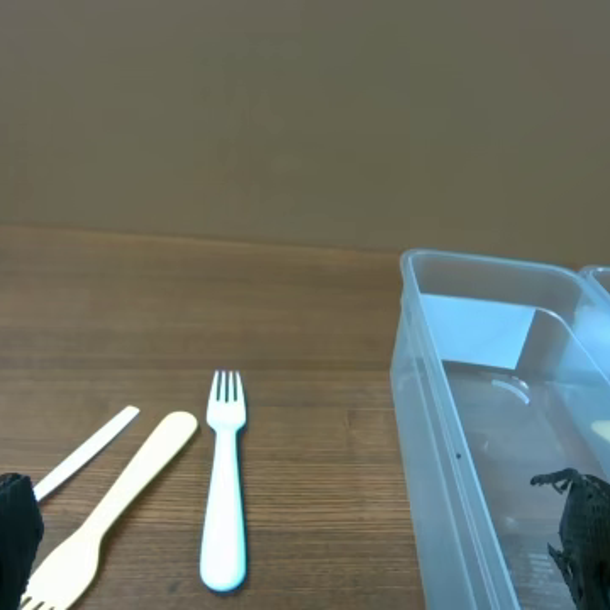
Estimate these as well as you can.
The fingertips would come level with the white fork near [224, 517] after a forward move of 142 millimeters.
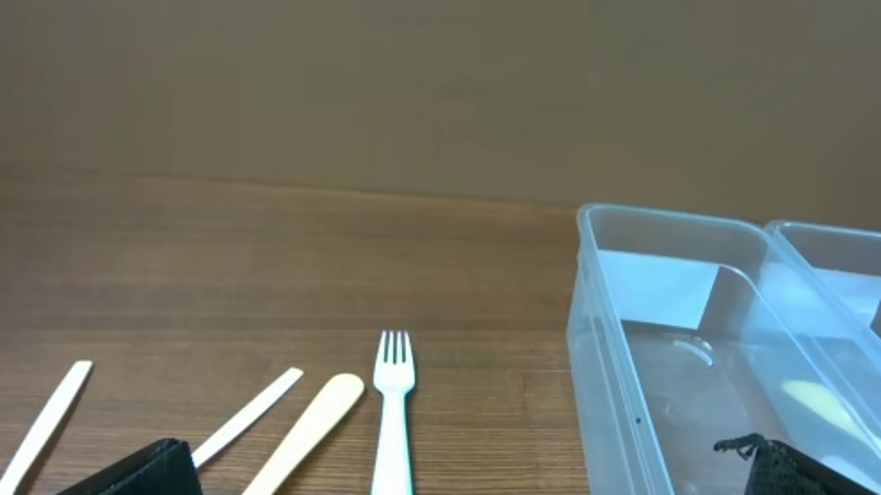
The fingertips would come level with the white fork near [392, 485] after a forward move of 142 millimeters.
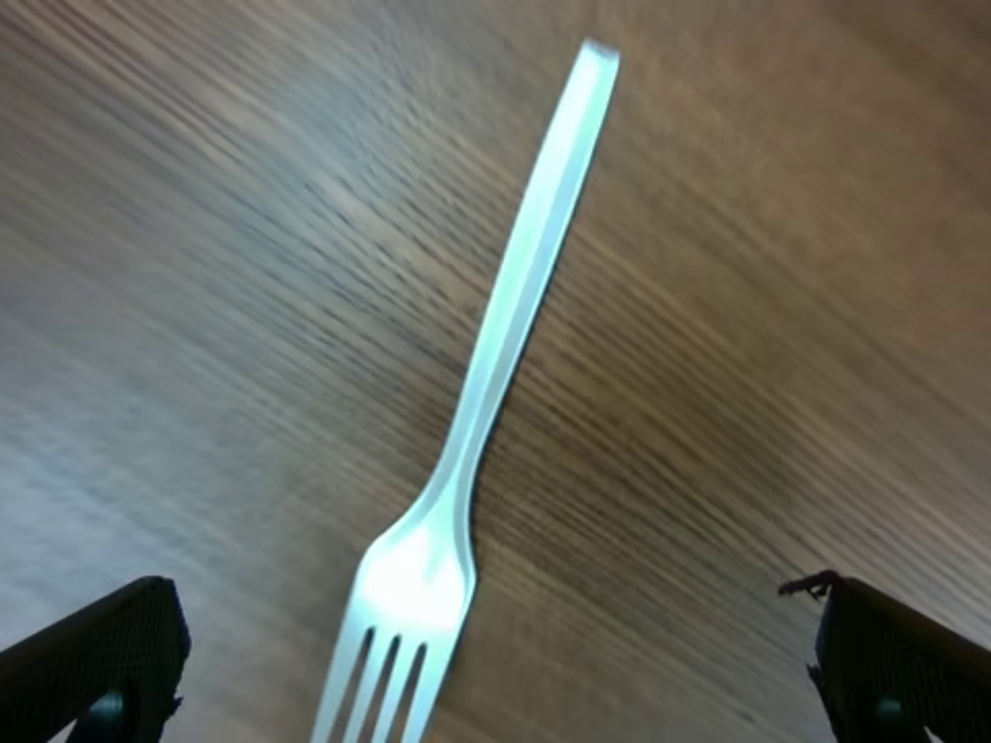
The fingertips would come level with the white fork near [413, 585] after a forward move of 49 millimeters.
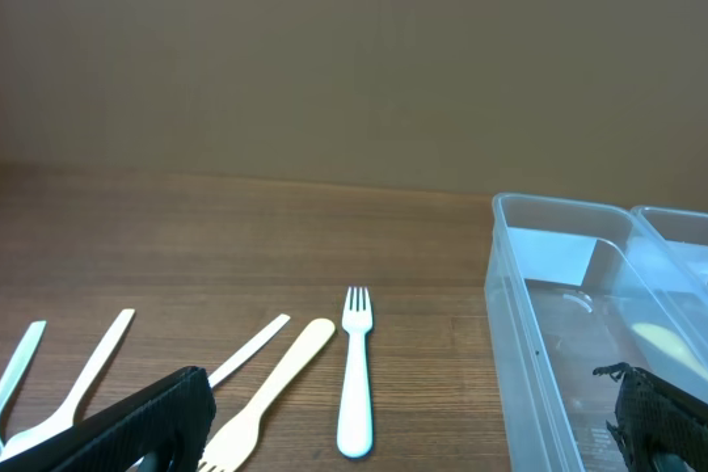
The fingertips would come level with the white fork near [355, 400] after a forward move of 142 millimeters.
